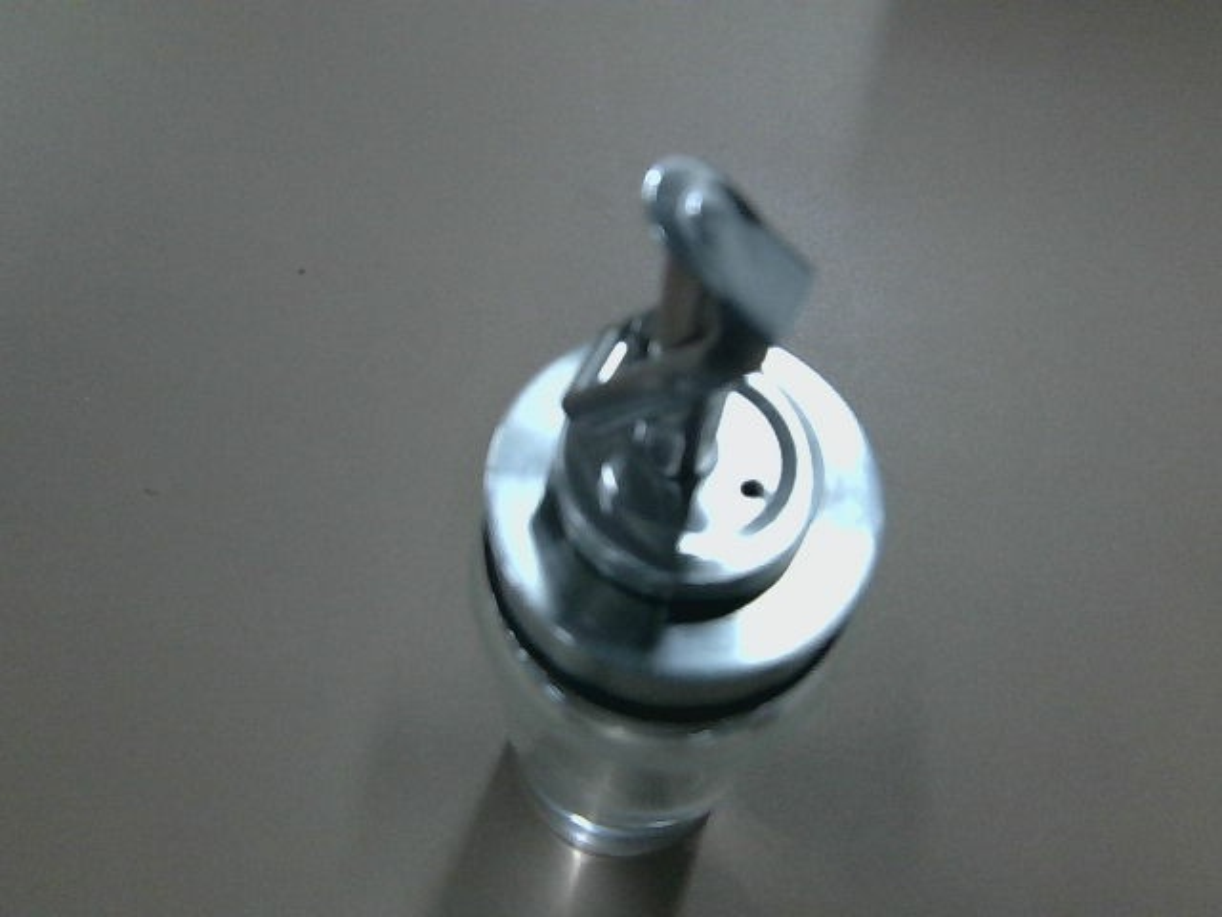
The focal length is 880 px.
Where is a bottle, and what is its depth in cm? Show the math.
Location: (684, 501)
Edge pixels: (501, 423), (842, 624)
Size in pixels = sqrt((842 - 501)**2 + (624 - 423)**2) = 396 px
Actual size ~ 5.0 cm
Depth = focal length * actual size / size in pixels = 880 * 5.0 / 396 = 11.1 cm
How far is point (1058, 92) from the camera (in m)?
0.38
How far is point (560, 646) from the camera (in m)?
0.11
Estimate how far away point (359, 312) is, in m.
0.32
